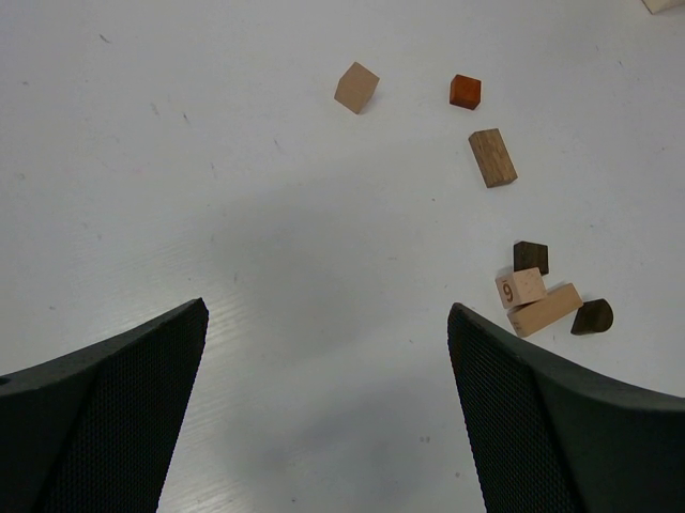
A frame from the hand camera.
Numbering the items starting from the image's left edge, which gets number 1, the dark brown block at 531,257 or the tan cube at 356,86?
The tan cube.
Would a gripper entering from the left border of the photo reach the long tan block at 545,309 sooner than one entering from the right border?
No.
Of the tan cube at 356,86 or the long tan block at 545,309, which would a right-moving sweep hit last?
The long tan block.
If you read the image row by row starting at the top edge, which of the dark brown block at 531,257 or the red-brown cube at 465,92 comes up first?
The red-brown cube.
